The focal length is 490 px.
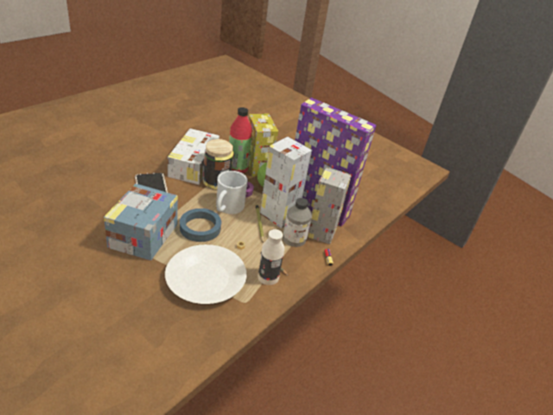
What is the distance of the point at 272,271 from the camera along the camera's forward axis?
1.103 meters

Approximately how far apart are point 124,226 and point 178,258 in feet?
0.447

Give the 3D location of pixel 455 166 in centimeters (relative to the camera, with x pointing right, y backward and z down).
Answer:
(92.5, -245.8, -21.2)

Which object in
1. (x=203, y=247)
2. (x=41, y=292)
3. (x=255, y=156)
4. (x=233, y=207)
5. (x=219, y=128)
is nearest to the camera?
(x=41, y=292)

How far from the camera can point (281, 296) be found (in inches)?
43.65

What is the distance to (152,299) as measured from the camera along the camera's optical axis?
1.062 metres

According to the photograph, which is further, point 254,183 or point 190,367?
point 254,183

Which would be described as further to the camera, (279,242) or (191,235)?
(191,235)

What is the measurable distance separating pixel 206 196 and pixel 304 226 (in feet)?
1.020

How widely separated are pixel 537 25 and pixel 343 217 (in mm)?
1355

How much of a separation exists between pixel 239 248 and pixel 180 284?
0.183 meters

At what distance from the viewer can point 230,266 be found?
1.149 m

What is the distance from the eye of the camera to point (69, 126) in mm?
1533

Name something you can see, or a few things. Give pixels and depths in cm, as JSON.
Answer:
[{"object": "box", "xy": [261, 140], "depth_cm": 137.9}, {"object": "plate", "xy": [206, 274], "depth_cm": 112.9}]

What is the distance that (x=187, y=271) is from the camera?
44.42 inches

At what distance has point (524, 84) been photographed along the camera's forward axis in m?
2.073

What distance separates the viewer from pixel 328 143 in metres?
1.216

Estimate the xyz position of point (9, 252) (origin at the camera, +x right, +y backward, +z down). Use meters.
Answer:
(-0.585, -1.118, 0.098)
